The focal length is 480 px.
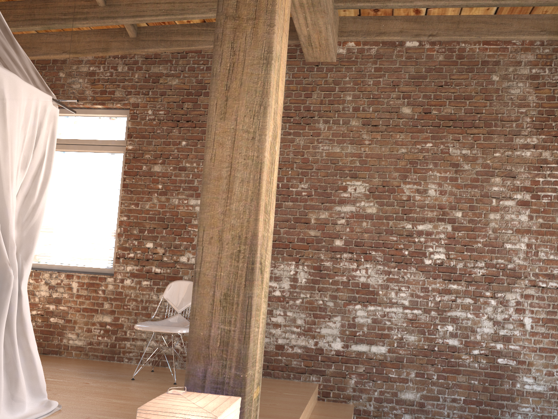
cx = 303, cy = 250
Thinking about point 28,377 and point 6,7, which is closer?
point 28,377

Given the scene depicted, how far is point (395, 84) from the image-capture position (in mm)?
4711

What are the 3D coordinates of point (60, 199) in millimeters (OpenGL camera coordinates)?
(-2657, 560, -5267)

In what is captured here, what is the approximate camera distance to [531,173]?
4.47 meters

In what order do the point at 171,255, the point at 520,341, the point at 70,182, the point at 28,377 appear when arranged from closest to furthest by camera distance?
the point at 28,377 → the point at 520,341 → the point at 171,255 → the point at 70,182

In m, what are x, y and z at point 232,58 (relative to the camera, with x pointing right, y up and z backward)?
(-0.32, 0.87, -2.18)

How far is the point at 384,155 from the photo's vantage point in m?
4.68

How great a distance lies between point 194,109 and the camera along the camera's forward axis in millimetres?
5006

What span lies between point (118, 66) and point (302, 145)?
2.21m

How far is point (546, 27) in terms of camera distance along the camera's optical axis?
4.48 m

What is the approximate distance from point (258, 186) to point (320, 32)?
2.59 metres

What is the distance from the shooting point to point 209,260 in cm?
214

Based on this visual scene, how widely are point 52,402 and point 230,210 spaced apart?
2102mm

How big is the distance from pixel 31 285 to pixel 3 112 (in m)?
2.87

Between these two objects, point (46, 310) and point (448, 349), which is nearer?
point (448, 349)

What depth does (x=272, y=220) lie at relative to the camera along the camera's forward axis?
2.35 m

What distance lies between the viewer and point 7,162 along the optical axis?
2.86m

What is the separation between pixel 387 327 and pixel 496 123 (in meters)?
2.19

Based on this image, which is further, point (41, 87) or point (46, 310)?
point (46, 310)

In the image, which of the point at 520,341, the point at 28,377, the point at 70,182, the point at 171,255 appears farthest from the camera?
the point at 70,182

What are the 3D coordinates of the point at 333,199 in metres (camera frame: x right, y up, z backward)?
(0.30, 0.50, -4.73)

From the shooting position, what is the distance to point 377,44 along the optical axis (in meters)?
4.76

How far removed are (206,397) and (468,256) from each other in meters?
3.24
